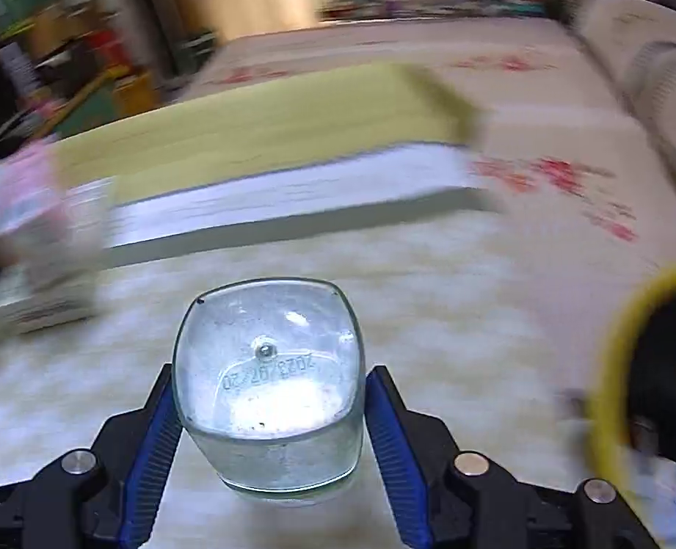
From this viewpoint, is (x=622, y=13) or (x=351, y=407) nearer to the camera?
(x=351, y=407)

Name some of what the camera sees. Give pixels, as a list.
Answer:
- clear plastic bottle (271, 373)

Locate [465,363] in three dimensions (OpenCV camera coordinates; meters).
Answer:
(0.060, 0.041, 0.202)

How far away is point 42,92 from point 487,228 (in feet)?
6.731

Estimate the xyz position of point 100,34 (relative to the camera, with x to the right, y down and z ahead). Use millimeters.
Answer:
(-1139, -1205, 1781)

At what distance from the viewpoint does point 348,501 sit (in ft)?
0.550

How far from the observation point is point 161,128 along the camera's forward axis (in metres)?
0.372

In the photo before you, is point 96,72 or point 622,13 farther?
point 96,72

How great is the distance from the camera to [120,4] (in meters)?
1.887

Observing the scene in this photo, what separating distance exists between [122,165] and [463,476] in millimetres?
380

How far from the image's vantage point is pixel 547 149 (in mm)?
1129

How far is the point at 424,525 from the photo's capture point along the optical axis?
68 mm

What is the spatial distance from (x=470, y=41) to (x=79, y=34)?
1.820m

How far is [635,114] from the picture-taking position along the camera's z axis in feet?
3.725

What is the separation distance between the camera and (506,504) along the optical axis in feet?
0.221

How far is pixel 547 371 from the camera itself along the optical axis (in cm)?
19.5

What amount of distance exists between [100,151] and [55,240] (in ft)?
0.629

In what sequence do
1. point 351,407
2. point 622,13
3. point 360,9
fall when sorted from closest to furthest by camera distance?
point 351,407, point 622,13, point 360,9
